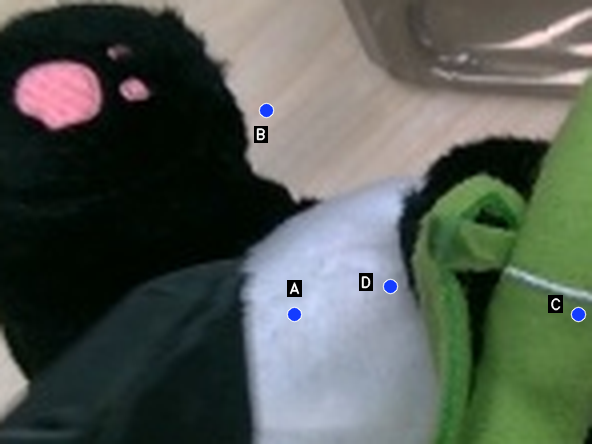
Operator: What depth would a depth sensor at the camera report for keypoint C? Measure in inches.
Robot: Around 3.7 inches.
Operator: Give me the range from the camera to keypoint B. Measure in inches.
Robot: Estimated at 10.6 inches.
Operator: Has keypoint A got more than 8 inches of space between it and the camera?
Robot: no
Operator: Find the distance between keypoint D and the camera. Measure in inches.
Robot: It's roughly 4.8 inches from the lens.
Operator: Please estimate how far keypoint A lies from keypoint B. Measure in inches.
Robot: That's roughly 6.4 inches.
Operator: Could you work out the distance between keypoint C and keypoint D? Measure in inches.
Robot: Approximately 1.3 inches.
